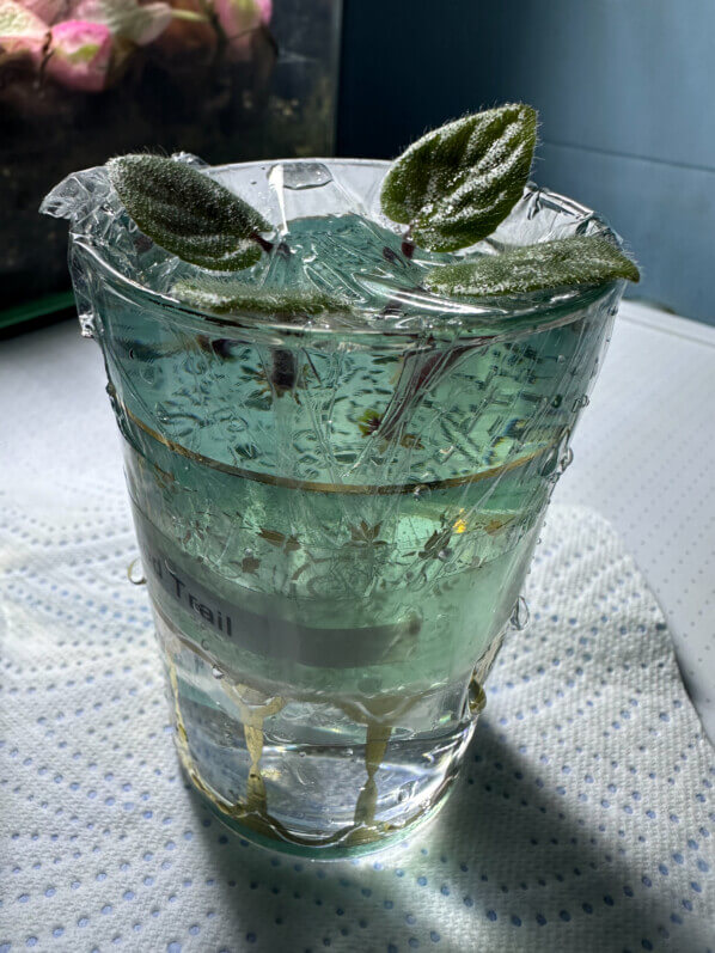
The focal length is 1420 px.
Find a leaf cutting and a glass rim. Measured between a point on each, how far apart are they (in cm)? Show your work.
Leaf cutting: at (535, 269), depth: about 19.8 cm
Glass rim: at (391, 329), depth: about 18.9 cm
Difference across the image: about 2.2 cm
Depth difference = 19.8 - 18.9 = 0.9 cm
Distance = sqrt(difference across the image^2 + depth difference^2) = sqrt(2.2^2 + 0.9^2) = 2.4 cm
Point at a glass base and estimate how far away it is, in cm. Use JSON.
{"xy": [315, 758], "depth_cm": 23.5}
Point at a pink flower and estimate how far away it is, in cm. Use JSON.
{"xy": [80, 55], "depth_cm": 40.5}
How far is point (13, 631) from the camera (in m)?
0.287
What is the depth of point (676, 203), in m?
0.475
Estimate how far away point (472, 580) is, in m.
0.220
